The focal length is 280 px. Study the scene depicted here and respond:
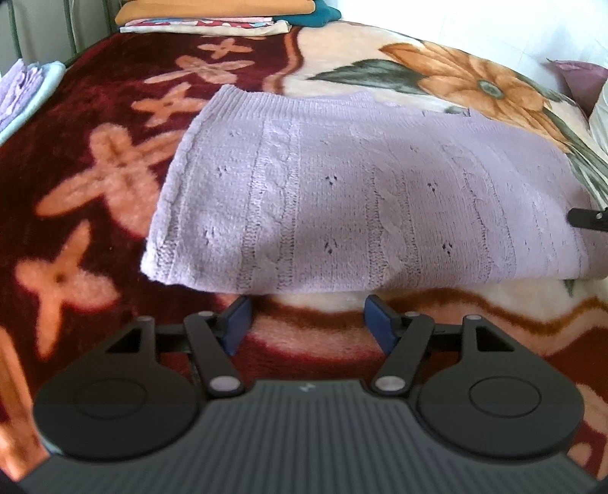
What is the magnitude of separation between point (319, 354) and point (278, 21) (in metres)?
0.61

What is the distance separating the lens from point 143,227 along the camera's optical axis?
0.18 metres

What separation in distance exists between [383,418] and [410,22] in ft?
3.06

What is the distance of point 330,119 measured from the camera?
25.5 centimetres

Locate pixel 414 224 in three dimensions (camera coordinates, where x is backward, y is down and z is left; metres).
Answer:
(-0.174, -0.006, -0.068)

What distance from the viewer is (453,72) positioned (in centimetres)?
48.7

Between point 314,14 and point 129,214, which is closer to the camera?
point 129,214

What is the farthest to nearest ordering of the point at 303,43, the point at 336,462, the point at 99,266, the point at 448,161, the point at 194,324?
the point at 303,43 > the point at 448,161 > the point at 99,266 > the point at 194,324 > the point at 336,462

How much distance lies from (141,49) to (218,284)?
1.624 feet

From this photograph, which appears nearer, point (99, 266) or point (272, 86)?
point (99, 266)

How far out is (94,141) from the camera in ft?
0.73

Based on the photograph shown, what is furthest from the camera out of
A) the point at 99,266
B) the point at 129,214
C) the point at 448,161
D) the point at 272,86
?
the point at 272,86

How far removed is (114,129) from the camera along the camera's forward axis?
0.24 m

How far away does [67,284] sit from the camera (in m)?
0.14

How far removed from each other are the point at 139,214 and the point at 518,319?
0.944 ft

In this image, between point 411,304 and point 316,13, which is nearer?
point 411,304

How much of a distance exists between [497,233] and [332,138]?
150mm

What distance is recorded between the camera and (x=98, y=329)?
0.13 m

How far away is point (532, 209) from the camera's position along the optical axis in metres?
0.19

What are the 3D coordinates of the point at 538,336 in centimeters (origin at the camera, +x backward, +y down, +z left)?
(-14.7, 7.6, -17.1)

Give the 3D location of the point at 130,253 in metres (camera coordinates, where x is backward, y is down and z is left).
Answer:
(-0.163, 0.013, 0.119)

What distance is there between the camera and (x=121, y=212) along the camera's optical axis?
0.18 m

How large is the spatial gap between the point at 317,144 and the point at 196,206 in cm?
10.8
